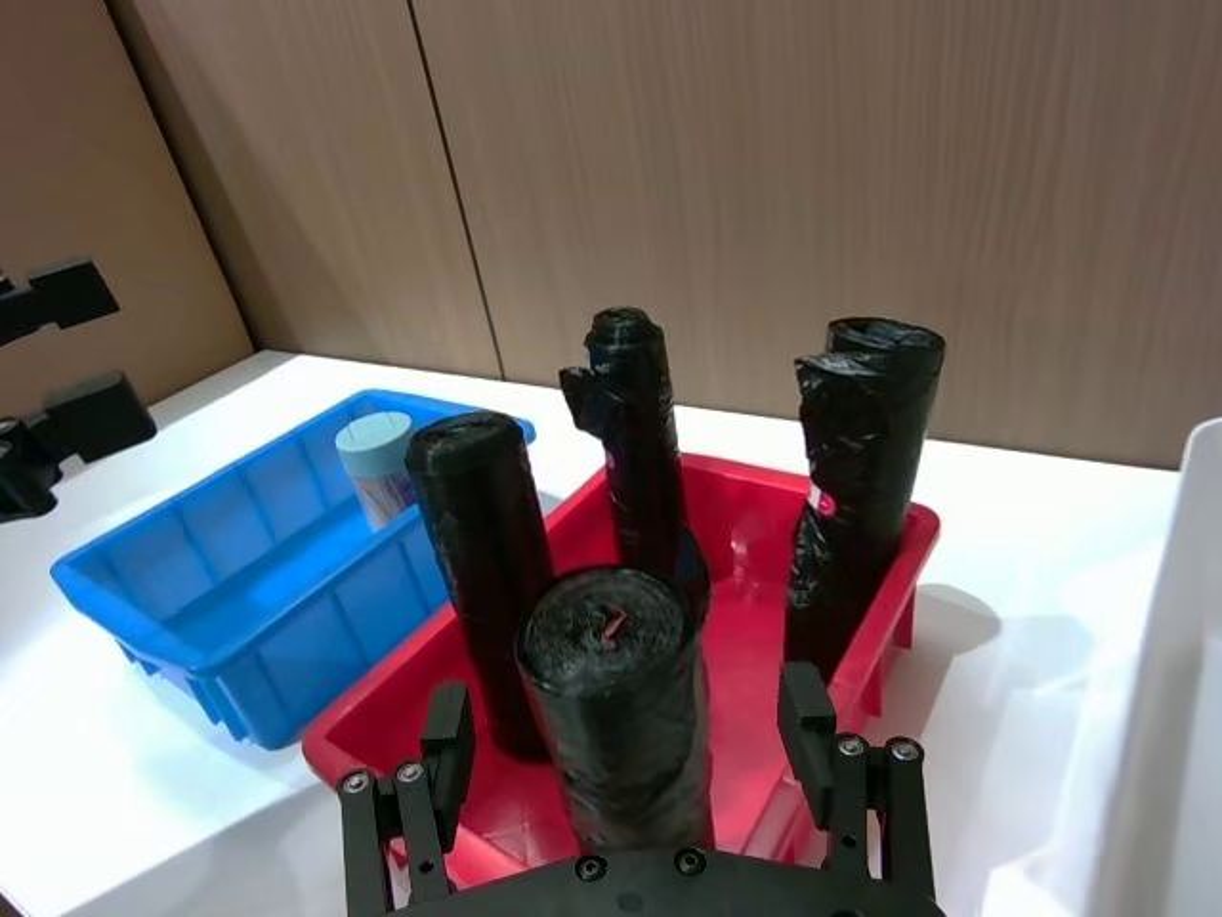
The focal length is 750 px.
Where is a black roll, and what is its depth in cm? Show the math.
Pixel: (608, 639)
Opposite edges: (539, 716), (702, 701)
Span in the image = √((702 − 539)² + (716 − 701)²) = 164 px
Real span ≈ 3.9 cm
Depth = focal length × real span / span in the image = 750 × 3.9 / 164 = 17.8 cm
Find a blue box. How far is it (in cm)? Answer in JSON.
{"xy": [252, 591], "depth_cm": 49.2}
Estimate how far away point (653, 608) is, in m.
0.183
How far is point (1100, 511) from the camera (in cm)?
43.8
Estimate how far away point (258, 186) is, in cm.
75.4
